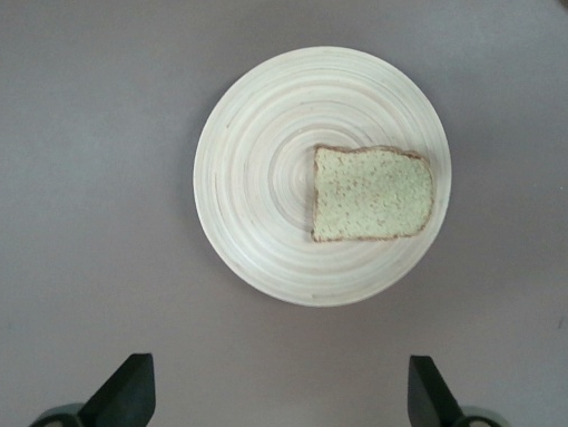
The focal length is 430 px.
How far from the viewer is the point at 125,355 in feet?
1.87

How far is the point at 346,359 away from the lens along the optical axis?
59.6cm

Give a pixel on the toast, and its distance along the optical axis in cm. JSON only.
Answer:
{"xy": [372, 193], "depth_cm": 51.4}

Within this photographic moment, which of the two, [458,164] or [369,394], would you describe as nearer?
[458,164]

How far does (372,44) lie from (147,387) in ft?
1.57

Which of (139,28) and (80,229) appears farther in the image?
(80,229)

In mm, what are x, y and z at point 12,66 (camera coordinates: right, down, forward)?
(-297, -162, 490)

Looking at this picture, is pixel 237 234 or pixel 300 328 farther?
pixel 300 328

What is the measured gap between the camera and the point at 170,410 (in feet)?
1.94

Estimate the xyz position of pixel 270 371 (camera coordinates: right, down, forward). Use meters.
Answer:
(-0.019, 0.217, 0.591)

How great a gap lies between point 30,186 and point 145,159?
0.13m

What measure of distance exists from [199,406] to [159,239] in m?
0.24

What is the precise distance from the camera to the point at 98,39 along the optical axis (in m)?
0.49

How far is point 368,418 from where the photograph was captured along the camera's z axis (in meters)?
0.62

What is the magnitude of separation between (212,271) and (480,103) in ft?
1.33

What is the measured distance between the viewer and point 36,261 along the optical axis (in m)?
0.54

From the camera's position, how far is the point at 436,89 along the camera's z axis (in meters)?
0.53

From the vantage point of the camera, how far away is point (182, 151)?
0.53 meters
